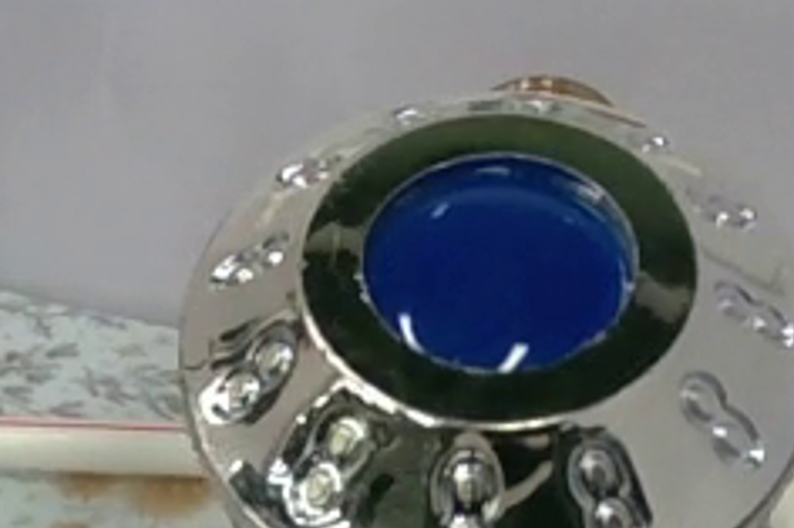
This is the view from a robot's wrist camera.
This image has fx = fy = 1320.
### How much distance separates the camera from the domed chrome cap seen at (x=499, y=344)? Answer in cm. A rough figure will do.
8 cm

